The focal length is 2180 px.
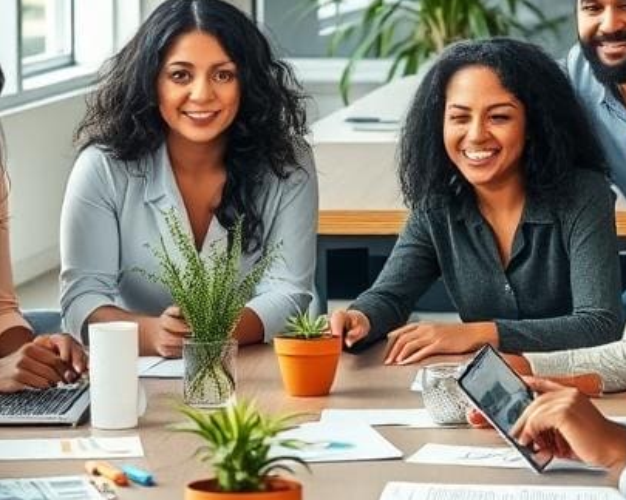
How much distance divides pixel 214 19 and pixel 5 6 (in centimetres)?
514

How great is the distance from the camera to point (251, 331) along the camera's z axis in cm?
371

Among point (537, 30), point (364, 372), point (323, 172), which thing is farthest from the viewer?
point (537, 30)

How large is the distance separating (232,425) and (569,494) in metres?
0.57

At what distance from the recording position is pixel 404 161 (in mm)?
3803

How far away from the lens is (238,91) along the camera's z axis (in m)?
3.84

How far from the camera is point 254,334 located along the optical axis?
12.2 feet

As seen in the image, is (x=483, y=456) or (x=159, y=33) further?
(x=159, y=33)

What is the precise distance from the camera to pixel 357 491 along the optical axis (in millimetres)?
2648

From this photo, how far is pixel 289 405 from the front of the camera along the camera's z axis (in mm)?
3198

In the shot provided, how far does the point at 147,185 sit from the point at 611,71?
1028mm

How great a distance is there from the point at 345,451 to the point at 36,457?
402 mm

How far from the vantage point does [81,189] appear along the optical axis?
383 centimetres

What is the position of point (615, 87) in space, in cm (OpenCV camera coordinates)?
(60, -32, 432)

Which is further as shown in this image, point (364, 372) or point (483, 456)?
point (364, 372)

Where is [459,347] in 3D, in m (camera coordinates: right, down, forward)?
(0.24, 0.16, 3.52)

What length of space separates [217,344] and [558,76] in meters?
0.95

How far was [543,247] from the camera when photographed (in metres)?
3.71

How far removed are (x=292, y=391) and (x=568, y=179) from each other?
724 mm

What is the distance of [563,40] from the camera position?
34.1 ft

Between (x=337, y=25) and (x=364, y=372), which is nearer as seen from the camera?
(x=364, y=372)

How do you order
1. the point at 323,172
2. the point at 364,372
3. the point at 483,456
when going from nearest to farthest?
the point at 483,456, the point at 364,372, the point at 323,172

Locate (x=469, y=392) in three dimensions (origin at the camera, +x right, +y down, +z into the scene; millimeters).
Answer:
(204, 186, 2854)
